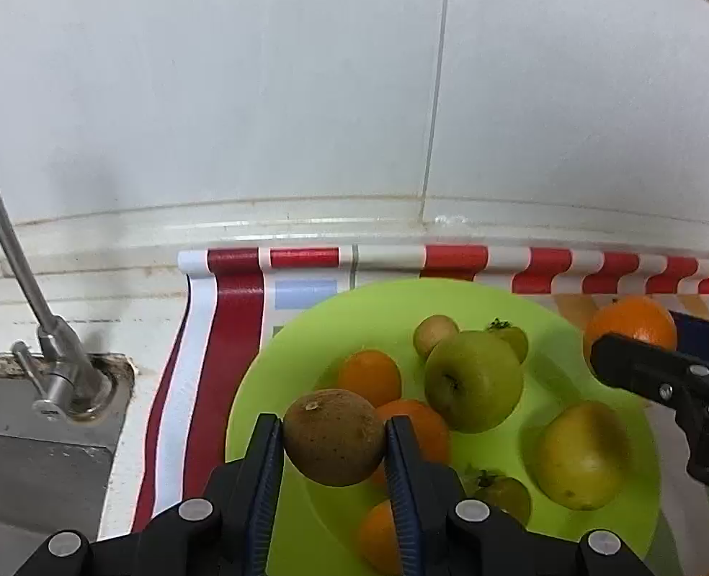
Query: distance from camera to the spot at pixel (246, 515)? Answer in inches. Leave out the unit.
Result: 3.0
Query: Need depth of the spot at pixel (308, 353) from the camera. Answer in inches. Leave out the unit.
Result: 9.2
Query: Tell me if the spot at pixel (284, 111) is farther away than the spot at pixel (333, 571). Return a boolean.
Result: True
Query: Is the spot at pixel (349, 382) farther from the camera than the spot at pixel (441, 134), or is it the other way around?
Result: spot at pixel (441, 134)
Query: What's the depth of the spot at pixel (323, 538) in this frame? Answer in inches. Leave out the unit.
Result: 6.3
